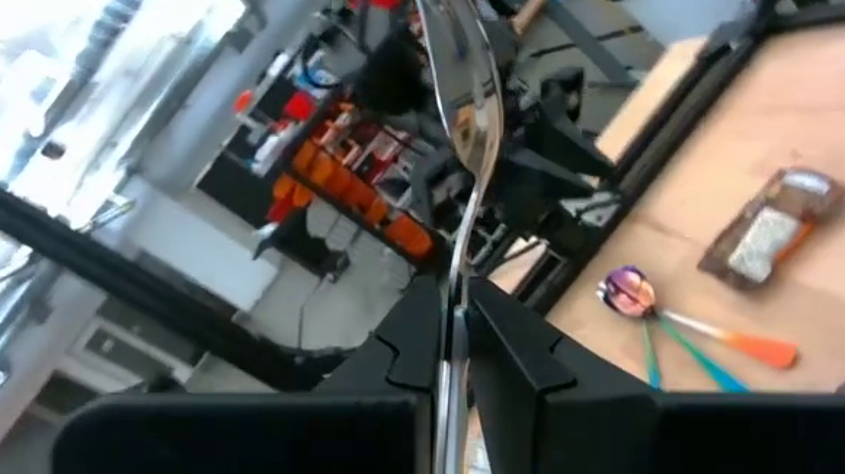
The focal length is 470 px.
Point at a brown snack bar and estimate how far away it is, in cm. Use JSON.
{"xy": [800, 197], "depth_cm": 41.6}
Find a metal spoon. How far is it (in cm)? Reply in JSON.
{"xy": [467, 86], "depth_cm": 9.9}
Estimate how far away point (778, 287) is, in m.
0.412
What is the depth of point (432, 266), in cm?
286.1
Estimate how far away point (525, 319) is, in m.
0.080
